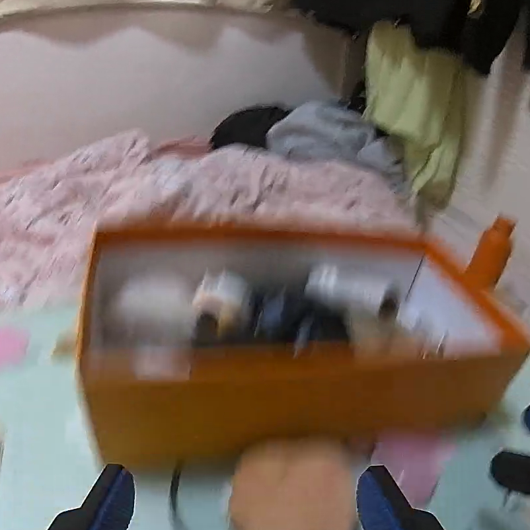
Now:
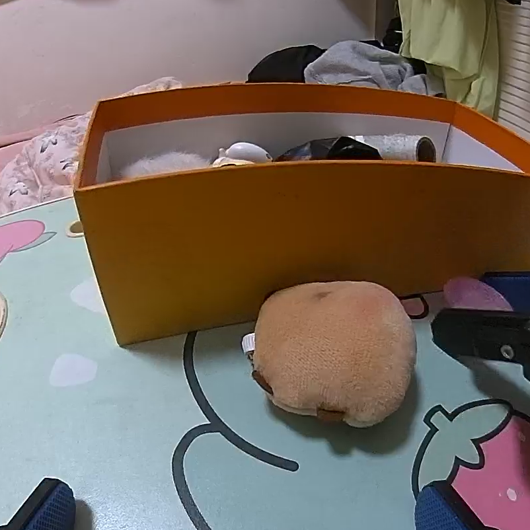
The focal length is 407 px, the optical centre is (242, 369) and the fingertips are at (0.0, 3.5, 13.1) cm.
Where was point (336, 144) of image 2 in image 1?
[308, 294]
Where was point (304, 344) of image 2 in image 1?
[274, 509]
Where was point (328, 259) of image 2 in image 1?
[299, 423]
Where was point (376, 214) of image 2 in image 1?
[341, 400]
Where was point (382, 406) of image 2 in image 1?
out of view
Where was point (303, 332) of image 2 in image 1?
[273, 500]
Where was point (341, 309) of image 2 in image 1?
[305, 487]
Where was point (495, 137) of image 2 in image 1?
[457, 286]
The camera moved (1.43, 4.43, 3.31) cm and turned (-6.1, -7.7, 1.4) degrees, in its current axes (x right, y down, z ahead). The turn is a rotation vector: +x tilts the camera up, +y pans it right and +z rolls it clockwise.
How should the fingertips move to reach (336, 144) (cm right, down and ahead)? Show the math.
Match in image 1: (308, 294)
Lens distortion: too large to triangulate
Depth ≈ 16.7 cm
Right of the camera ≈ 4.4 cm
Down from the camera ≈ -10.6 cm
From the fingertips = (right, down, depth) - fingertips = (4.4, -10.6, 16.7) - (0.0, 3.5, 13.1) = (4.4, -14.1, 3.6) cm
Is that point where the fingertips would close? no
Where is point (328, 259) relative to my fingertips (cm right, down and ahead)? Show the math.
Match in image 1: (299, 423)
Lens distortion: small
With the camera's turn undone = (299, 423) rotated by (6.1, 7.7, -1.4) degrees = (356, 378)
Shift in y = 378 - 259 = 119 px
Pixels from centre = 378 - 369 = 9 px
Depth = (focal length · move down - pixels from centre · move ahead) / shift = (407 · 4.43 - 9 · 3.31) / 119 = (1803.01 - 29.79) / 119 = 1773.22 / 119 = 14.9 cm
Right of the camera ≈ 3.3 cm
Down from the camera ≈ -4.2 cm
From the fingertips = (right, down, depth) - fingertips = (3.3, -4.2, 14.9) - (0.0, 3.5, 13.1) = (3.3, -7.7, 1.8) cm
Is that point where the fingertips would close? no
